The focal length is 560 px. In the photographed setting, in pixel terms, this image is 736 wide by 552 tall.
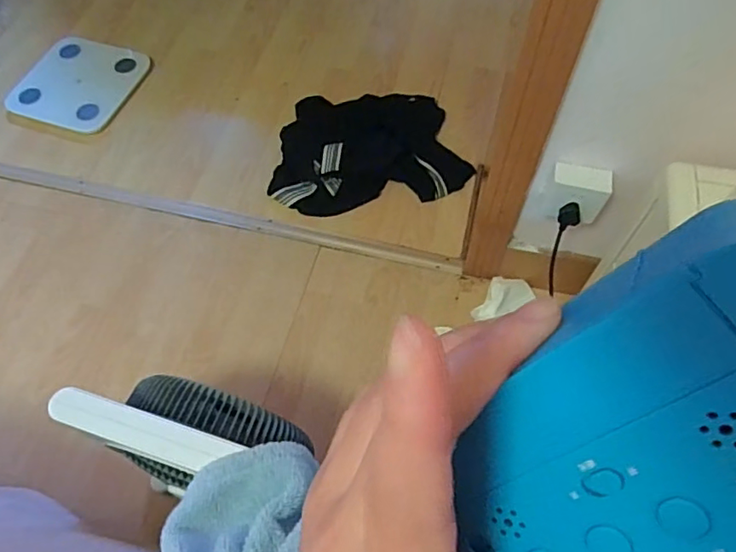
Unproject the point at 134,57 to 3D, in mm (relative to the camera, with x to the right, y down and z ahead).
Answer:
(-604, -565, 1436)

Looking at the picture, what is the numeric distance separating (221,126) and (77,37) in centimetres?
51.1

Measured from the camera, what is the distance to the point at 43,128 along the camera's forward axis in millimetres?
1341

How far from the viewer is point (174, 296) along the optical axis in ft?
3.774

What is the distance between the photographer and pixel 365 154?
3.987 feet

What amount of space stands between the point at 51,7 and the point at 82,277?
856 millimetres

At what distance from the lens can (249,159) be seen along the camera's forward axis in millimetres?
1284

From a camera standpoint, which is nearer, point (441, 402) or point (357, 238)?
point (441, 402)

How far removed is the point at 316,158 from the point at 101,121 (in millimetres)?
563

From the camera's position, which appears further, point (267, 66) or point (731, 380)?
point (267, 66)

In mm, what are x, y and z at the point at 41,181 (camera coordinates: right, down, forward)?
(-741, -215, 1260)

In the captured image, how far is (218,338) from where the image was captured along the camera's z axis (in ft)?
3.608

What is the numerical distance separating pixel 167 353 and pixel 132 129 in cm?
58.8

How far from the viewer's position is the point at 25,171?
50.27 inches

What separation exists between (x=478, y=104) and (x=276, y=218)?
55.4cm

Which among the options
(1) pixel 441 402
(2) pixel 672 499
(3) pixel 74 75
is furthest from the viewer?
(3) pixel 74 75

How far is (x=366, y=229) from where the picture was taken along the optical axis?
3.931 feet

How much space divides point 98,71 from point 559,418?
61.67 inches

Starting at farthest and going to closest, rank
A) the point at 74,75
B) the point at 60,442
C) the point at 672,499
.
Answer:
1. the point at 74,75
2. the point at 60,442
3. the point at 672,499

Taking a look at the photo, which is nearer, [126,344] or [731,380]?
[731,380]

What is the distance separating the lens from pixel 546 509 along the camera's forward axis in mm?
153

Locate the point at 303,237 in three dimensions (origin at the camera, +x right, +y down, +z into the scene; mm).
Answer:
(-138, -83, 1190)

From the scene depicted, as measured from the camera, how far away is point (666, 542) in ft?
0.452
